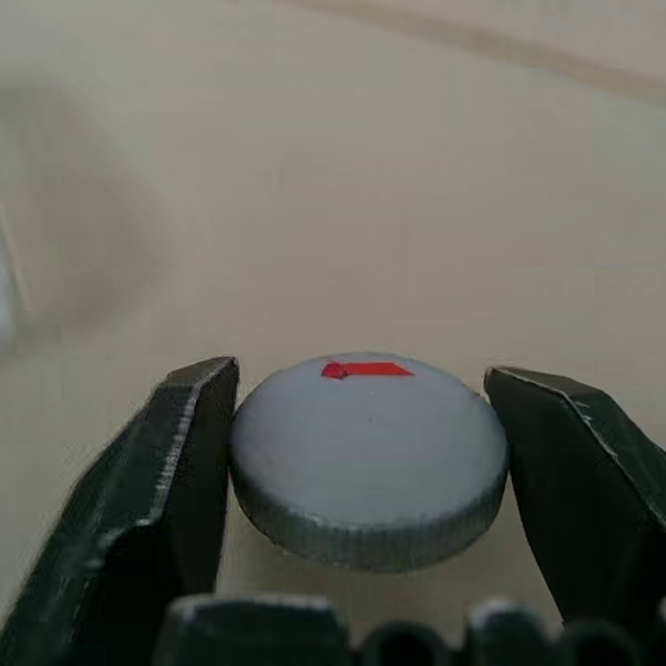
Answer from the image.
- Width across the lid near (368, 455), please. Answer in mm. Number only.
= 42
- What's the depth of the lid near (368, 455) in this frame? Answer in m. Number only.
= 0.079
